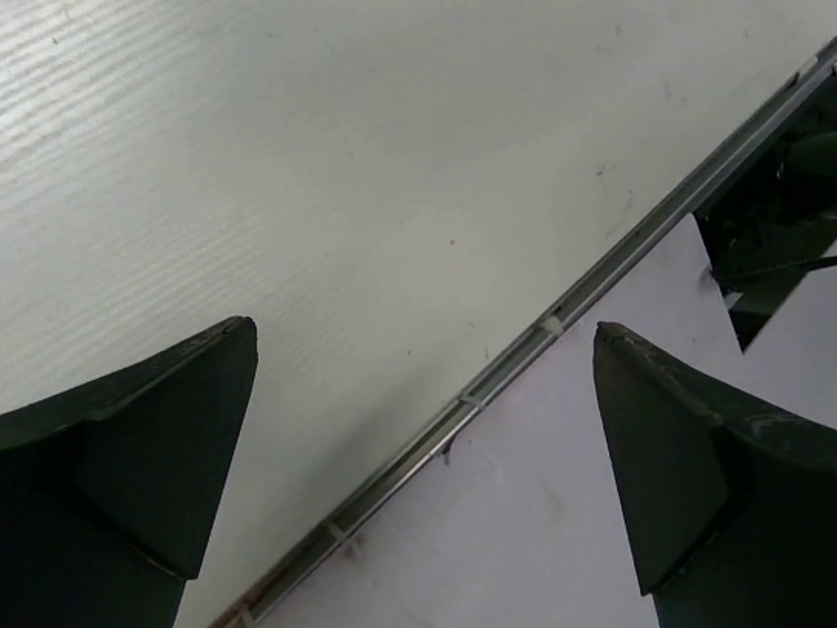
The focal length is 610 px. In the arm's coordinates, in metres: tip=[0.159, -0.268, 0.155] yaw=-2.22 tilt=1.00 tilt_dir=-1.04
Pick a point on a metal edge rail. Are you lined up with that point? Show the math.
Metal edge rail: pixel (433, 442)
Where the gripper would land if lowered straight down: (274, 303)
Gap right in the picture ≈ 0.081 m
Gap up in the picture ≈ -0.074 m
Picture right, in the arm's axes = (cos(yaw), sin(yaw)) = (cos(-2.22), sin(-2.22)) = (-0.605, -0.797)
Picture up, in the arm's axes = (-sin(yaw), cos(yaw)) = (0.797, -0.605)
Move = gap right × picture right + gap up × picture up = 0.081 × (-0.605, -0.797) + (-0.074) × (0.797, -0.605) = (-0.108, -0.020) m
Target = tip + move = (0.159, -0.268) + (-0.108, -0.020) = (0.051, -0.288) m
Length of the move = √((-0.108)² + (-0.020)²) = 0.110 m
Lined up (within 0.02 m)? 0.110 ≥ 0.02, so no
